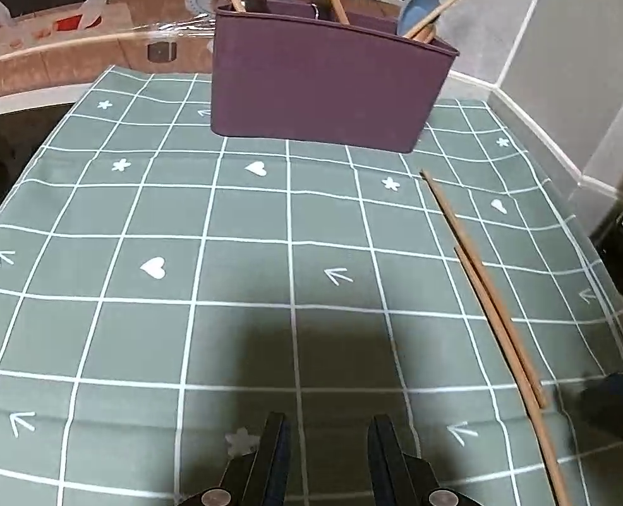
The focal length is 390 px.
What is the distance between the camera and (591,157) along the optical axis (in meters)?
0.278

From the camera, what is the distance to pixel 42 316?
0.161 m

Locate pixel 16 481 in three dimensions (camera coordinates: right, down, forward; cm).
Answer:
(-12.3, 8.4, 10.3)

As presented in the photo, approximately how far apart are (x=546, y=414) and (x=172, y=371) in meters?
0.191

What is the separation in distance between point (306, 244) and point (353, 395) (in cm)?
9.6

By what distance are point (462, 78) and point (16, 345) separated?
49.3 centimetres

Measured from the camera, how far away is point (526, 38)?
1.195ft

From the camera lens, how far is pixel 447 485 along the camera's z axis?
13.6 centimetres

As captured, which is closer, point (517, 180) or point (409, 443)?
point (409, 443)

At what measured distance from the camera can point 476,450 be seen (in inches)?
5.87

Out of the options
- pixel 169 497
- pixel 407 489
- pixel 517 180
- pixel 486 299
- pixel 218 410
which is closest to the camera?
pixel 407 489

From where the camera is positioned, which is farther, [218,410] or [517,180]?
[517,180]

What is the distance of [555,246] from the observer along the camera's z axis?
0.277 meters

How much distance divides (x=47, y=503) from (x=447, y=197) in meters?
0.319

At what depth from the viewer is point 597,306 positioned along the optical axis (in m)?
0.235

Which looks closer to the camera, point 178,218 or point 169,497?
point 169,497

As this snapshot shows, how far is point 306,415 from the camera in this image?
151 millimetres

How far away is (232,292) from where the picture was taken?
0.634 feet

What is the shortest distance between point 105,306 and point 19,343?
50 millimetres

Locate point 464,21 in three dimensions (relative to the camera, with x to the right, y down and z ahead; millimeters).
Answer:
(168, -277, 368)

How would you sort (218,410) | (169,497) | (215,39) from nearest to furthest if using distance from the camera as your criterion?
(169,497), (218,410), (215,39)

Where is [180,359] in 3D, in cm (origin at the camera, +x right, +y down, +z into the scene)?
(-5.9, 4.6, 16.1)

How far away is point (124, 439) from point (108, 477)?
1.7cm
